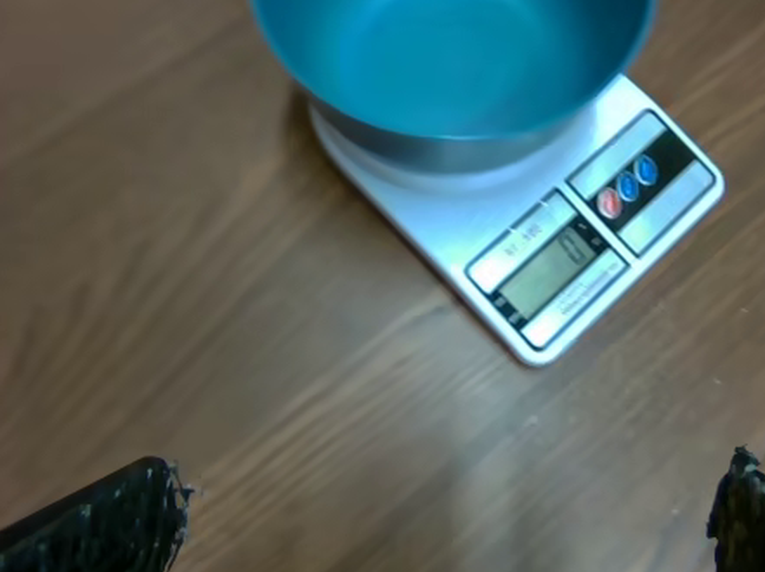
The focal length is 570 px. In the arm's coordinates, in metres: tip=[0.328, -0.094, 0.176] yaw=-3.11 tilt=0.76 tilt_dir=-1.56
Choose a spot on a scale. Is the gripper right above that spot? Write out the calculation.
Scale: pixel (542, 233)
Spot straight below the gripper: (441, 477)
Offset right in the picture ≈ 0.049 m
Offset up in the picture ≈ 0.118 m
Picture right, in the arm's axes = (cos(yaw), sin(yaw)) = (cos(-3.11), sin(-3.11)) = (-1.000, -0.032)
Picture up, in the arm's axes = (-sin(yaw), cos(yaw)) = (0.032, -1.000)
Move = offset right × picture right + offset up × picture up = 0.049 × (-1.000, -0.032) + 0.118 × (0.032, -1.000) = (-0.045, -0.120) m
Target = tip + move = (0.328, -0.094) + (-0.045, -0.120) = (0.283, -0.214) m
Distance to move = √((-0.045)² + (-0.120)²) = 0.128 m
Lined up (within 0.02 m)? 0.128 ≥ 0.02, so no
